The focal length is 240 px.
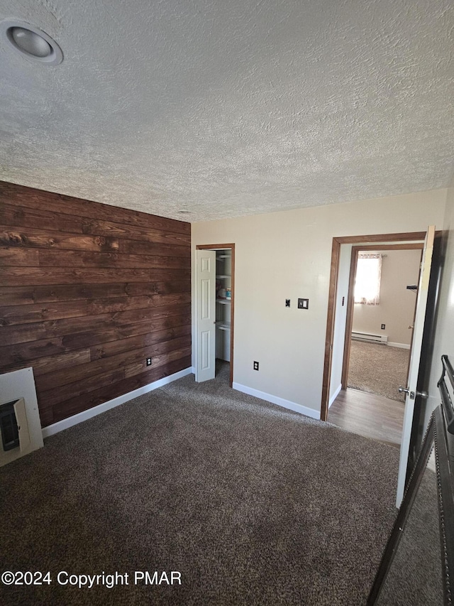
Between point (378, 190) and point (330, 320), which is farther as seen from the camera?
point (330, 320)

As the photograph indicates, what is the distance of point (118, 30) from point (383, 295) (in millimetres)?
6731

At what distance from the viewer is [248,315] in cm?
336

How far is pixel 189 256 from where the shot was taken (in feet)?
12.6

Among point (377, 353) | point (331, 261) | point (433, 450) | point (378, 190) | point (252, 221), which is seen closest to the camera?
point (433, 450)

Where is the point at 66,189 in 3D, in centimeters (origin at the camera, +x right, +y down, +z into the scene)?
(-150, -106, 227)

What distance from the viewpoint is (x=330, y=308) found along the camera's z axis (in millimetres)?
2705

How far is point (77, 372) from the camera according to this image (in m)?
2.70

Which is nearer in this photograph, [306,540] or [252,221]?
[306,540]

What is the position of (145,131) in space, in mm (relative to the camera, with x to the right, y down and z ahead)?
(-415, -873, 1243)

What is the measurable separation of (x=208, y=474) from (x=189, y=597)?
79cm

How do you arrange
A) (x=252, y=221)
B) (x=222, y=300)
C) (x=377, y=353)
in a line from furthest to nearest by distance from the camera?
(x=377, y=353)
(x=222, y=300)
(x=252, y=221)

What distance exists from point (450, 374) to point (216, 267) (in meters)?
3.75

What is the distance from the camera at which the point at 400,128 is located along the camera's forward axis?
1.16m

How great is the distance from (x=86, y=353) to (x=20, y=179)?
69.3 inches

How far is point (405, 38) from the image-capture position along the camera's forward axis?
71 cm

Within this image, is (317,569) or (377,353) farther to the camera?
(377,353)

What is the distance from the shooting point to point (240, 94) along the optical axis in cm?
96

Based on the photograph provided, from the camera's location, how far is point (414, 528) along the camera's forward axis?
3.53ft

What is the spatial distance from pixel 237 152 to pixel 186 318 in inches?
113

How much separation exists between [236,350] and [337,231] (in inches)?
79.5

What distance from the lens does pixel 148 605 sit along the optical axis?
1266 millimetres

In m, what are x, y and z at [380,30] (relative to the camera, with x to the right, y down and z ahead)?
(0.44, -0.78, 0.69)
